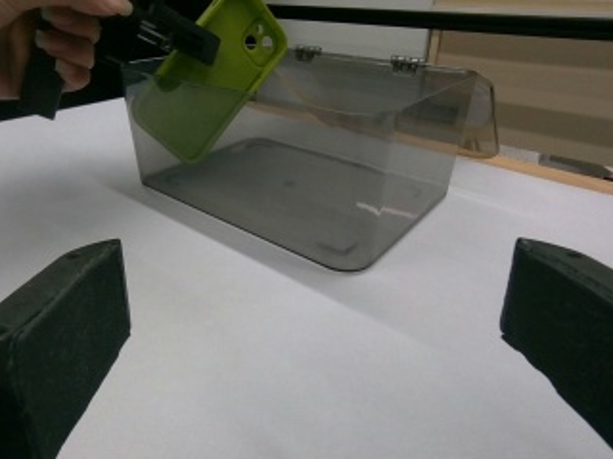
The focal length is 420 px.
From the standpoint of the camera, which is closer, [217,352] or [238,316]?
[217,352]

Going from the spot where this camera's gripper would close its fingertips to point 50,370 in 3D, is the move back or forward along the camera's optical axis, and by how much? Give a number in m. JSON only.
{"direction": "back", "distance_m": 0.050}

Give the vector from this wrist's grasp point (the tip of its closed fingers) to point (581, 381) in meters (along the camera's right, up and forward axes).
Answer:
(0.047, -0.018, -0.036)

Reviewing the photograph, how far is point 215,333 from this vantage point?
0.211m

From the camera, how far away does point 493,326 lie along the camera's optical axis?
0.227 m

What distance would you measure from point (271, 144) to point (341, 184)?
51mm

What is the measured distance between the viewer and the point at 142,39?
0.313m

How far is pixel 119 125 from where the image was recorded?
19.73 inches

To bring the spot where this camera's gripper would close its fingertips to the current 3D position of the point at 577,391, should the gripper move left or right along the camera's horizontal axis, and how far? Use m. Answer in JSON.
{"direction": "right", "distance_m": 0.047}

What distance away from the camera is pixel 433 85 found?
34.4 centimetres

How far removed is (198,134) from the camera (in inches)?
11.15

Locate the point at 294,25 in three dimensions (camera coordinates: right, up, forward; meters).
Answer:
(-0.050, 0.791, 1.607)

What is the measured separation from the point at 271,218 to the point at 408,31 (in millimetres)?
1348

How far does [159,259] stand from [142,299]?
40mm

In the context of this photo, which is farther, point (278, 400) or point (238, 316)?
point (238, 316)

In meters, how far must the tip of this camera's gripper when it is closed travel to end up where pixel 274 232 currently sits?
0.167

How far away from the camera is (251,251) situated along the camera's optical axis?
0.906ft

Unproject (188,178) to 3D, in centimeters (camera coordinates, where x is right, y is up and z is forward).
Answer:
(-9.0, 3.9, 31.1)

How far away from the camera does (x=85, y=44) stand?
27.6 centimetres

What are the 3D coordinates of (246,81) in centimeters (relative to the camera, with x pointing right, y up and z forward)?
(-5.5, 13.3, 37.0)

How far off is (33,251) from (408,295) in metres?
0.242

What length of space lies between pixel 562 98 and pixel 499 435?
53.68 inches

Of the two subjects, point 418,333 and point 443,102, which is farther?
point 443,102

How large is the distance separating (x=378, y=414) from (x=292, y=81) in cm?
33.4

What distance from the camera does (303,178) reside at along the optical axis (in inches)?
9.58

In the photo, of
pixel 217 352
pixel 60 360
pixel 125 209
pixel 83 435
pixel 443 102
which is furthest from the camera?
pixel 125 209

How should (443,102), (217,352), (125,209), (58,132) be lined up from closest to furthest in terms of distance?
1. (217,352)
2. (443,102)
3. (125,209)
4. (58,132)
